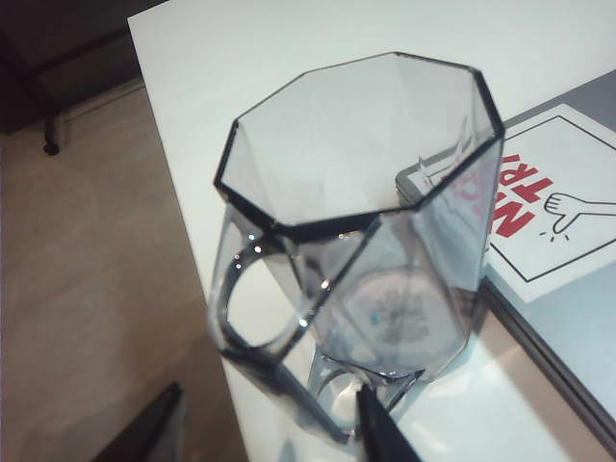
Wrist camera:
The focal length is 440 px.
Q1. What is the forward (approach-axis) distance from the jaw tips to the white sticker?
A1. 90mm

Q2. Advance the TCP 70mm along its approach direction: would it remain short of the cup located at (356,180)?
A2. yep

Q3. left shift needed to align gripper with the cup?
A3. nope

Q4. The gripper must shift which way to line up with the white sticker, left or right?
A4. right

